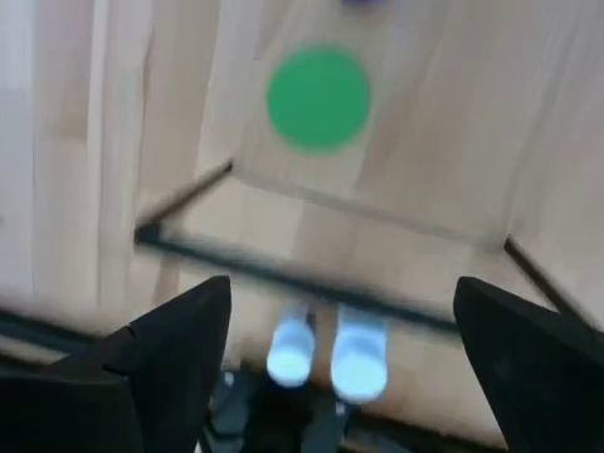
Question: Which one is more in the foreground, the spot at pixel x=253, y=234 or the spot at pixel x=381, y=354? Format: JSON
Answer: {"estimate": "spot at pixel x=381, y=354"}

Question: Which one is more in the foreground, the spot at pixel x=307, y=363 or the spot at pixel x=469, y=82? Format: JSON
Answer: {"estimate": "spot at pixel x=469, y=82"}

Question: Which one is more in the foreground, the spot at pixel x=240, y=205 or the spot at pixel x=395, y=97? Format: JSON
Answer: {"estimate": "spot at pixel x=395, y=97"}

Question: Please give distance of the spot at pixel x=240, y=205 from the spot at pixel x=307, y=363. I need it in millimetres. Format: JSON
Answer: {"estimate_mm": 137}

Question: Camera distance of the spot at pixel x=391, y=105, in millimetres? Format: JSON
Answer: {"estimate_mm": 263}

